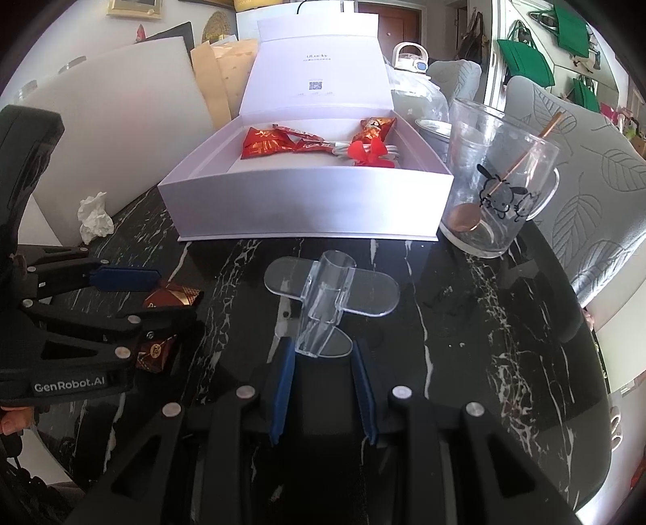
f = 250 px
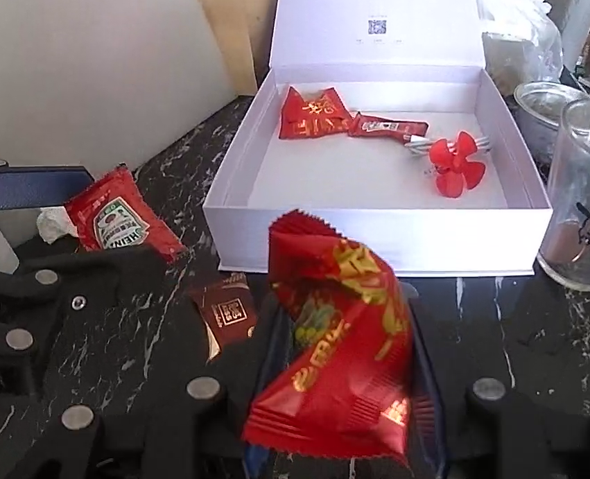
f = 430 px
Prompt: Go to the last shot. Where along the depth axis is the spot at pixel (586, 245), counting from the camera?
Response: about 21.4 cm

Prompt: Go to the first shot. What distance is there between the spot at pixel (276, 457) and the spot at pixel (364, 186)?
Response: about 16.6 cm

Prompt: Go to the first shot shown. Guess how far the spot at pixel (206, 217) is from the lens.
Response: about 17.7 cm

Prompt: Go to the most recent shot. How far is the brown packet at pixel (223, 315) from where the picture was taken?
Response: about 26.5 cm

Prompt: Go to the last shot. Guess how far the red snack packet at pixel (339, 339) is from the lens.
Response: about 8.9 cm

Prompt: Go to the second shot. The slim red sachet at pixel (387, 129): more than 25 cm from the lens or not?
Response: yes

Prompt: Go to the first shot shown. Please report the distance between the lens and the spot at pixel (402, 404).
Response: about 6.7 cm

